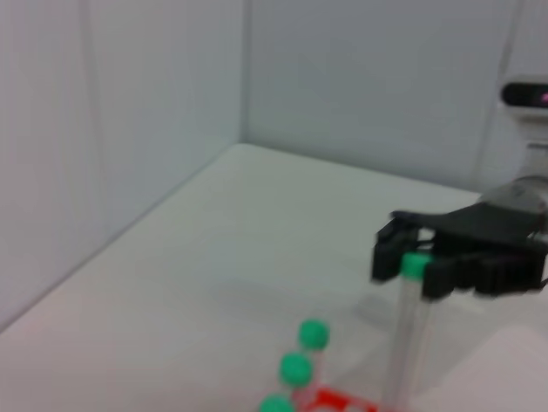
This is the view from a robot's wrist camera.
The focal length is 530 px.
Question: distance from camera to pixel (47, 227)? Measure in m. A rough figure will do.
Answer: Maybe 0.51 meters.

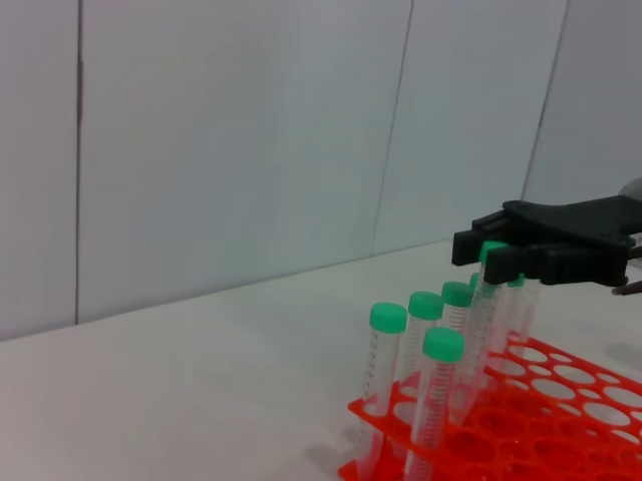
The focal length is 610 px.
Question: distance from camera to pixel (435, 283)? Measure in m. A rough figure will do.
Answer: Maybe 0.75 meters.

